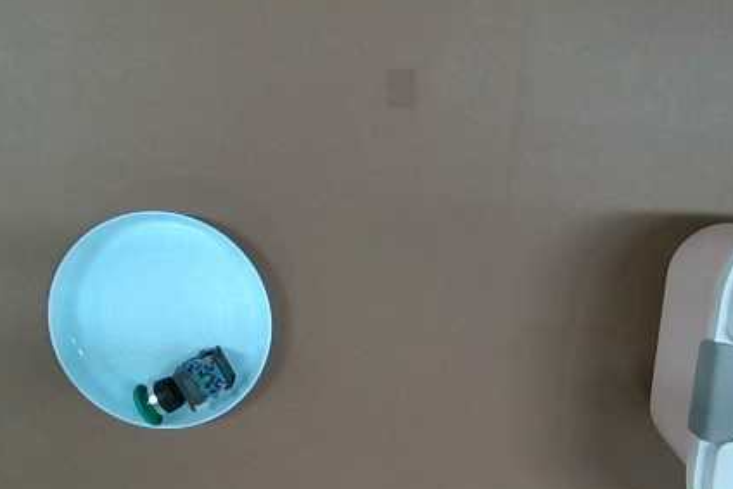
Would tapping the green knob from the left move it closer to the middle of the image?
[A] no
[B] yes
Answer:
[B]
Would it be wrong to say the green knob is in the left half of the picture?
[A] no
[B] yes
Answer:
[A]
